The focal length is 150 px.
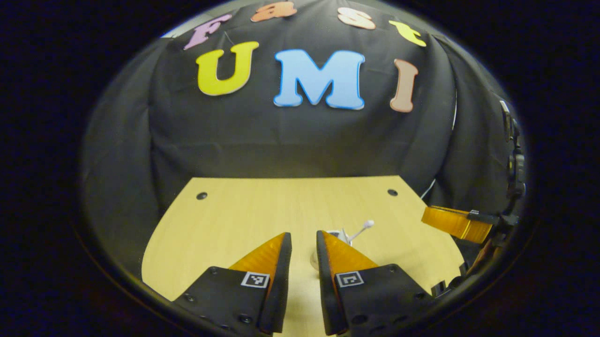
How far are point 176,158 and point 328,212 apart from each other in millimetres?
925

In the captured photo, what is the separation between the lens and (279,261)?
89 millimetres

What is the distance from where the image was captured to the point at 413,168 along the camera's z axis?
0.76 meters

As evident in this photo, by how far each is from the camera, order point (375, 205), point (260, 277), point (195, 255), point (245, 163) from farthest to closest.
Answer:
point (245, 163) > point (375, 205) > point (195, 255) > point (260, 277)

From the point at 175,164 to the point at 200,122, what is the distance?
1.239ft

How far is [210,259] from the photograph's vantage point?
0.31 m

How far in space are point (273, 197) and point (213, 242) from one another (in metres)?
0.32

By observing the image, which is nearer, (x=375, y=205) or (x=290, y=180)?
(x=375, y=205)

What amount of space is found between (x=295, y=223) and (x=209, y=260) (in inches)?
12.90

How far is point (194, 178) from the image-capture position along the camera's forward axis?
0.71m

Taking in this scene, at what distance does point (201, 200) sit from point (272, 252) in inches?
24.80

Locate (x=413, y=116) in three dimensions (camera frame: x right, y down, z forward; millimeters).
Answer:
(613, -331, 582)

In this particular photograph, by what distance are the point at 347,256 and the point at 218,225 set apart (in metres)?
0.50

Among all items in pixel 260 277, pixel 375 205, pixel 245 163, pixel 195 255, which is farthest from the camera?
pixel 245 163

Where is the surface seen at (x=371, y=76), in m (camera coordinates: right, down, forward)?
(0.320, -0.482, 0.485)

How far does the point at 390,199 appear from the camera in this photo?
0.59 m

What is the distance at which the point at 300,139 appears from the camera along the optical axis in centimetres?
67.8

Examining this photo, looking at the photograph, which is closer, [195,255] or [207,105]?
[195,255]

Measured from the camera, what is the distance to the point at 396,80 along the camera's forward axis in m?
0.47

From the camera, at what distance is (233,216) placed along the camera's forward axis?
490 mm

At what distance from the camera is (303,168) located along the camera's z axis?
73.9 cm

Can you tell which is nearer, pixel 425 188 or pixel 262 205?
pixel 262 205

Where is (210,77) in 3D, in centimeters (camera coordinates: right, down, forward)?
(-45.5, -53.3, 51.1)
